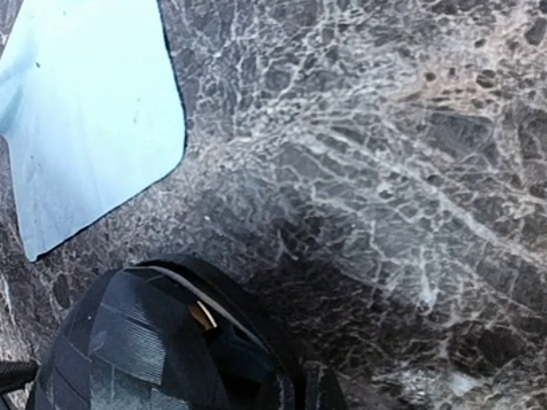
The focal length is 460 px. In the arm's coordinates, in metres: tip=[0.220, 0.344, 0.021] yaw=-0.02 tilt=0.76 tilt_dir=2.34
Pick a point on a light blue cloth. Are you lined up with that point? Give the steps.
Light blue cloth: pixel (82, 101)
Going straight down, the gripper lands at: (298, 389)
Gap right in the image ≈ -0.110 m
Gap up in the image ≈ 0.078 m
Image right, in the arm's axes = (cos(yaw), sin(yaw)) = (cos(-0.02), sin(-0.02)) = (1.000, -0.020)
Image up, in the arm's axes = (-sin(yaw), cos(yaw)) = (0.020, 1.000)
Move = gap right · image right + gap up · image up = -0.110 · (1.000, -0.020) + 0.078 · (0.020, 1.000) = (-0.108, 0.080) m
Goal = tip + move = (0.220, 0.344) + (-0.108, 0.080) = (0.112, 0.424) m
Length of the move = √((-0.108)² + 0.080²) = 0.134 m
Lined up (within 0.02 m)? 0.134 ≥ 0.02, so no
